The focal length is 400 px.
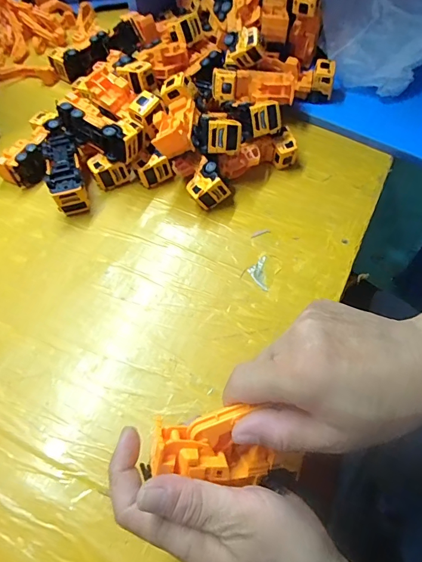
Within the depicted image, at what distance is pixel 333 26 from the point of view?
1.770 ft

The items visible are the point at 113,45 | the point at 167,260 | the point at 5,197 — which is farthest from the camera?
the point at 113,45

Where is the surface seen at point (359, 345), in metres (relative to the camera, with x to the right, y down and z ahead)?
(0.086, 0.037, 0.225)

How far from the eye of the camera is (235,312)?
40.5 centimetres

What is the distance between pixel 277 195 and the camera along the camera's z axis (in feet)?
1.591

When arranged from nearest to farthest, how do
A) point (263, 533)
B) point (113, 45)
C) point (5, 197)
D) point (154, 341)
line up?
1. point (263, 533)
2. point (154, 341)
3. point (5, 197)
4. point (113, 45)

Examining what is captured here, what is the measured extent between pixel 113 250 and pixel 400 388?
33.0 centimetres

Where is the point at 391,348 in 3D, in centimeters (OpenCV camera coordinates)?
(10.6, 4.0, 22.7)

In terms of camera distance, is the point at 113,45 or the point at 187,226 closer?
the point at 187,226

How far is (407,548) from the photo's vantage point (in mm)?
315

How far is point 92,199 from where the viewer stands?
1.628 feet

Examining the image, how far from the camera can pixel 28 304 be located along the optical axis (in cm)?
41.5

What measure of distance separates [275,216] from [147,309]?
187 millimetres

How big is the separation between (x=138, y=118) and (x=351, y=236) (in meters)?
0.280

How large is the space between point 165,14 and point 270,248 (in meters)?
0.432

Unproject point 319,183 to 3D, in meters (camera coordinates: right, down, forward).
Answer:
(0.136, -0.123, 0.493)

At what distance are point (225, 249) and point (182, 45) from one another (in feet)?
1.002

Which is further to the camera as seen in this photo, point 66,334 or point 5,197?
point 5,197

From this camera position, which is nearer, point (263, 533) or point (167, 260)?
point (263, 533)

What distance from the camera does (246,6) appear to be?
505 mm

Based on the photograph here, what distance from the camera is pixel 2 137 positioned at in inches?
21.99

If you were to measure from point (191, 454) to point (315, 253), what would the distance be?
27.8cm

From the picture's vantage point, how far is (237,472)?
0.249 m
